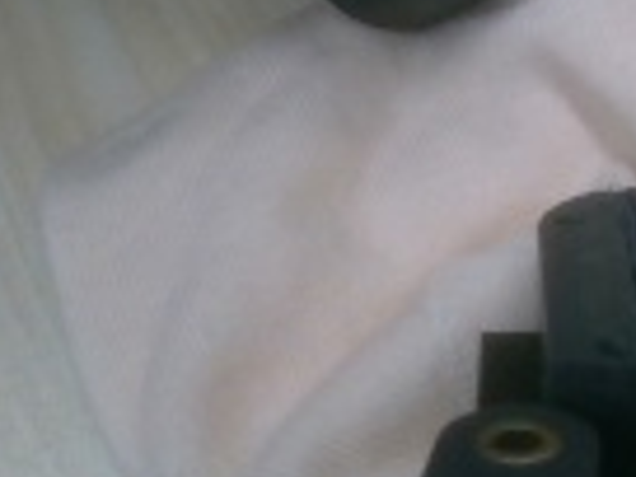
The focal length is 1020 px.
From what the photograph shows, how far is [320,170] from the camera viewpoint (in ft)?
0.380

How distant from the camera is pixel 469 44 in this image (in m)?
0.115

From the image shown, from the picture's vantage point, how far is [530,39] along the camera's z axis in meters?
0.108

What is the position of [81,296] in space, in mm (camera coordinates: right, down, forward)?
(-28, 7, 134)

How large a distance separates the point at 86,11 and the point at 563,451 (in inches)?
5.13

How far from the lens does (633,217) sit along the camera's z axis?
0.292 feet

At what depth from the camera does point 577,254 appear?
0.085m

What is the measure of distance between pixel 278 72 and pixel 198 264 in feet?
0.086

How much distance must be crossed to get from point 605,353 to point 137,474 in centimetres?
6.9

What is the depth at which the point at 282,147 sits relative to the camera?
0.392ft

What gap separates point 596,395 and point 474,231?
0.035 metres

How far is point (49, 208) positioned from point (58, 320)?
1.6cm

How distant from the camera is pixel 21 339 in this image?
0.155 m

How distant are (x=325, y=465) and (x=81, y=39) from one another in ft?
0.317

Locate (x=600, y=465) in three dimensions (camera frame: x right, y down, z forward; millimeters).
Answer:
(20, 16, 72)

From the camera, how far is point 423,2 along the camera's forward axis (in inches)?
4.58

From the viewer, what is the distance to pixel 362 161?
0.115m

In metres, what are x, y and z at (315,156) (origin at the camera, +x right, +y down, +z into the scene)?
(0.000, -0.009, 0.117)
